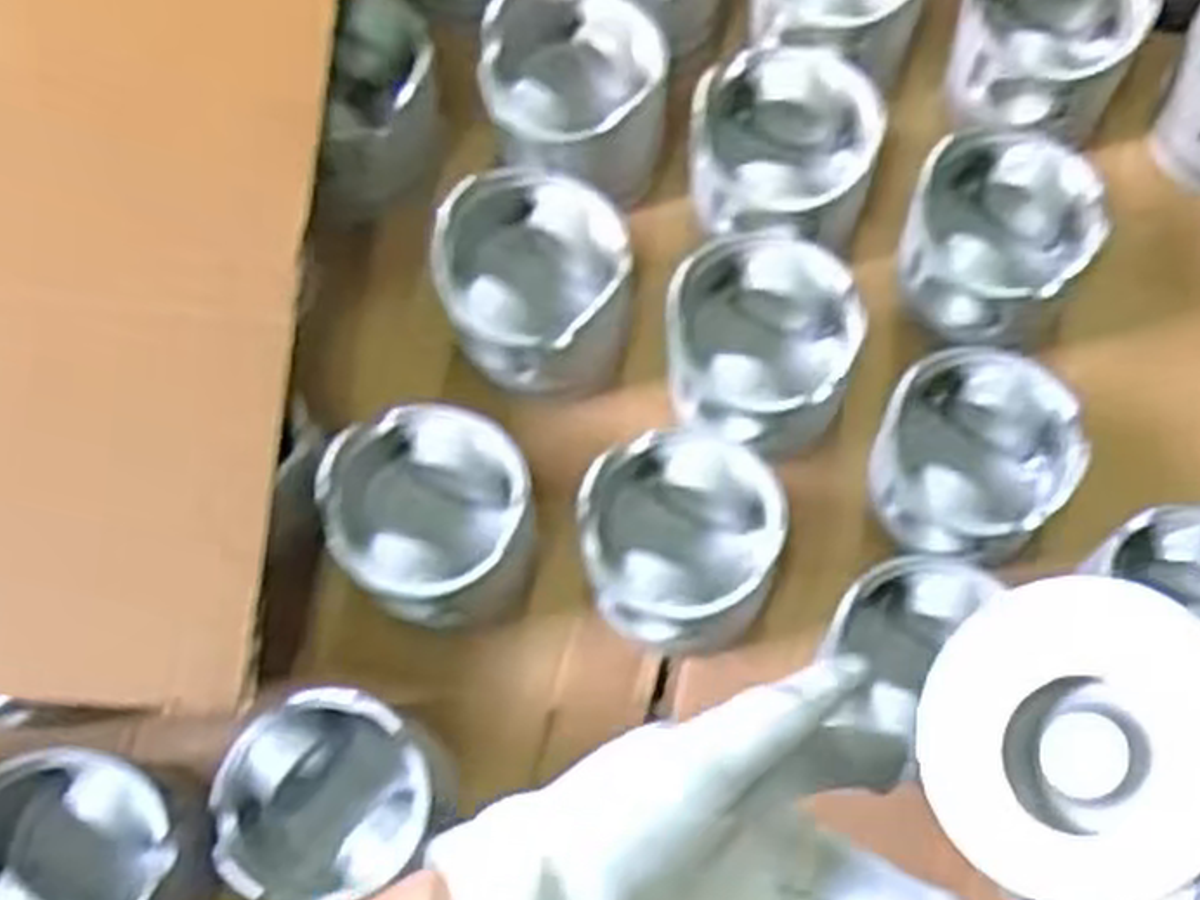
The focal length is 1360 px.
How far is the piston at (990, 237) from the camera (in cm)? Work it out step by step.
Edge pixels: (1005, 130), (1007, 346)
Actual span ~ 11.2 cm
Span in the image = sqrt((1007 - 1005)**2 + (346 - 130)**2) = 216 px
Depth = focal length * actual span / span in the image = 1360 * 11.2 / 216 = 70.5 cm
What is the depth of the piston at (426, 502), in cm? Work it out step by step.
Edge pixels: (425, 403), (425, 627)
Actual span ~ 10.9 cm
Span in the image = 627 - 403 = 224 px
Depth = focal length * actual span / span in the image = 1360 * 10.9 / 224 = 66.2 cm
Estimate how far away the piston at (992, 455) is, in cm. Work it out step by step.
Edge pixels: (869, 455), (1089, 455)
Actual span ~ 10.9 cm
Span in the image = 1089 - 869 = 220 px
Depth = focal length * actual span / span in the image = 1360 * 10.9 / 220 = 67.4 cm
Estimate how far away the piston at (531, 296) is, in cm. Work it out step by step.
Edge pixels: (533, 168), (534, 396)
Actual span ~ 11.6 cm
Span in the image = sqrt((534 - 533)**2 + (396 - 168)**2) = 228 px
Depth = focal length * actual span / span in the image = 1360 * 11.6 / 228 = 69.2 cm
